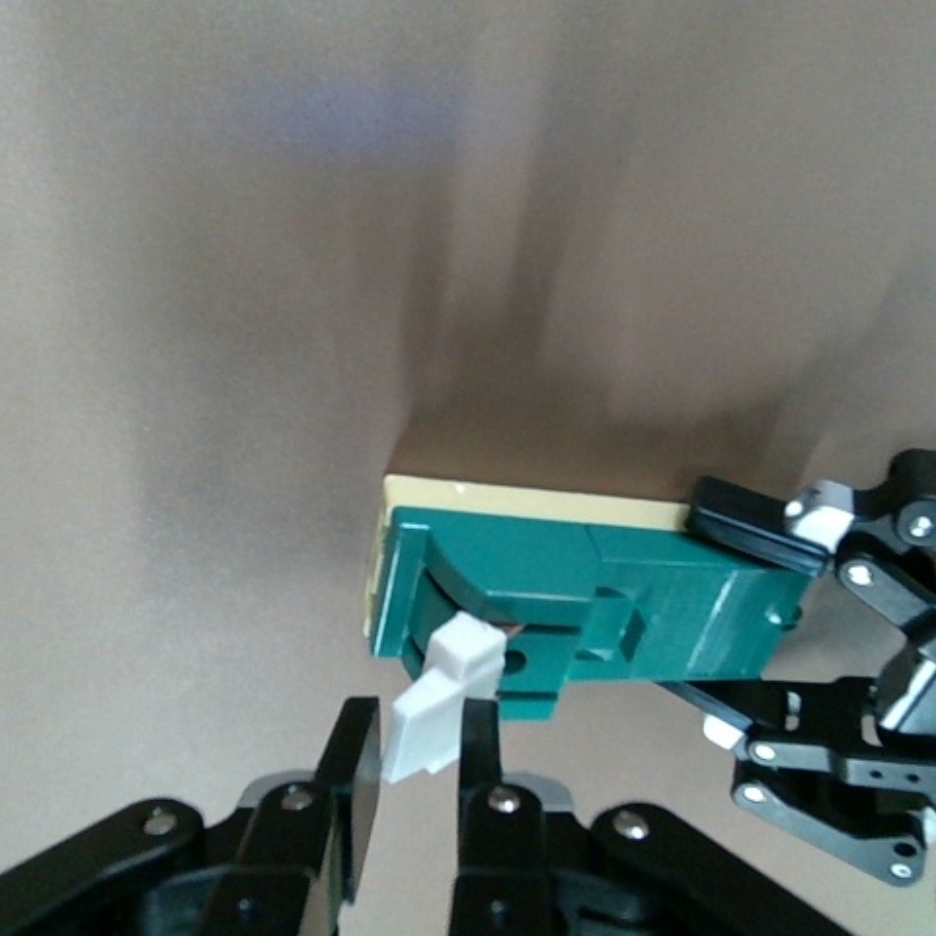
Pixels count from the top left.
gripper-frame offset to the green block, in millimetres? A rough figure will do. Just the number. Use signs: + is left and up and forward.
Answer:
(-43, 27, 17)
